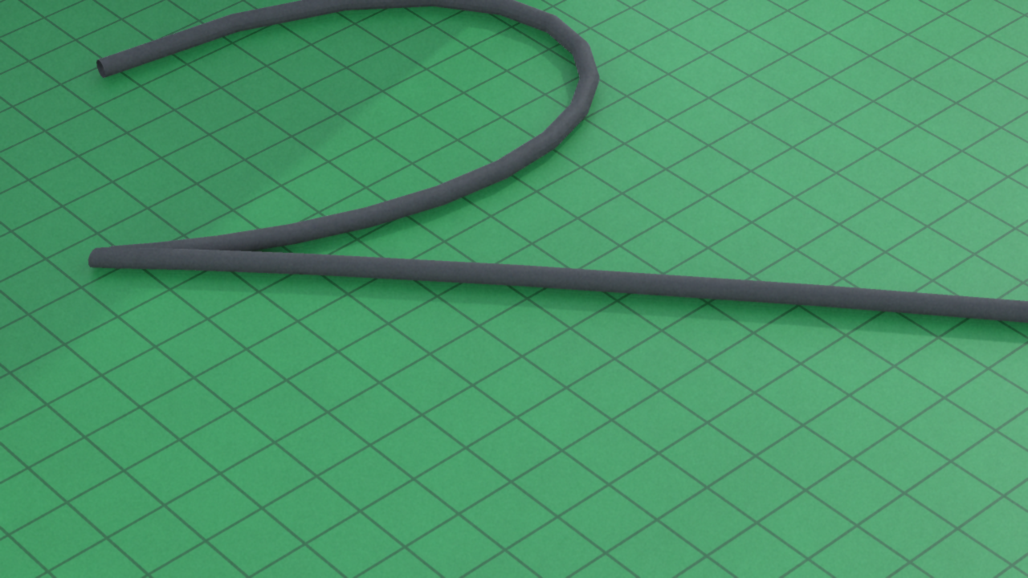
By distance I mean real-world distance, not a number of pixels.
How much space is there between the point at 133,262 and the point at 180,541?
0.261ft

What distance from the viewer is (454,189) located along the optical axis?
55.8 centimetres

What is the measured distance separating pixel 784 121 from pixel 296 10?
11.5 centimetres

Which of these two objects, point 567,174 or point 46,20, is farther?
point 46,20

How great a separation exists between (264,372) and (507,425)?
50 mm

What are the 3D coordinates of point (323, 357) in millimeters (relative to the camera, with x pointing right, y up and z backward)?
(-37, -13, -522)

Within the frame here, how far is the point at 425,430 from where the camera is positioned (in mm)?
505

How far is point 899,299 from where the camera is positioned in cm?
52.7

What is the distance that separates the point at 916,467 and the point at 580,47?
14.6cm

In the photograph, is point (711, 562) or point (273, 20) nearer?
point (711, 562)

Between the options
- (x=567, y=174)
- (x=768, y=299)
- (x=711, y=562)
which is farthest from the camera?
(x=567, y=174)

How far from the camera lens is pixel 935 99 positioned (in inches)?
23.13

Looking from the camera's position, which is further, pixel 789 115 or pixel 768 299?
pixel 789 115

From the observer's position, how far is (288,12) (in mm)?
613

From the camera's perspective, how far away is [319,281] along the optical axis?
541 mm

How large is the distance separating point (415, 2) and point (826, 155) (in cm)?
10.6

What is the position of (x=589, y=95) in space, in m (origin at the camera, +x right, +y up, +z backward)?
(0.016, 0.042, -0.584)

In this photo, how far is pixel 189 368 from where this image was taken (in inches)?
20.49

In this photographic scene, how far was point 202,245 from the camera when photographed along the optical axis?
0.544 metres

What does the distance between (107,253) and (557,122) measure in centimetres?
10.1

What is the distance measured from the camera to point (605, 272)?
535 mm

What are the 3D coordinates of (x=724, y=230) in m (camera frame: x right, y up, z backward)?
(0.043, 0.012, -0.552)

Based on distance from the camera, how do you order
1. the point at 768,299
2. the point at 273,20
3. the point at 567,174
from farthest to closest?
the point at 273,20, the point at 567,174, the point at 768,299
